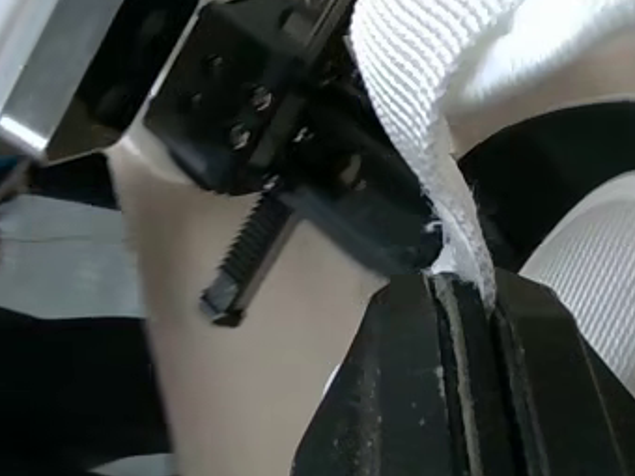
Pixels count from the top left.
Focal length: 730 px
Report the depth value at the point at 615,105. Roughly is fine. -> 0.16 m.
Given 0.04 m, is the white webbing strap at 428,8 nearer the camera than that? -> No.
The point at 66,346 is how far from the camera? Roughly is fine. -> 0.91 m.
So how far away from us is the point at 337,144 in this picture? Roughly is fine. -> 0.17 m.
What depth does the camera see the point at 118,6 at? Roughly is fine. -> 0.13 m.
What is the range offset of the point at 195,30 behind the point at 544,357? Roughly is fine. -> 0.10 m.
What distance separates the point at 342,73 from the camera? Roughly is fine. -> 0.17 m.
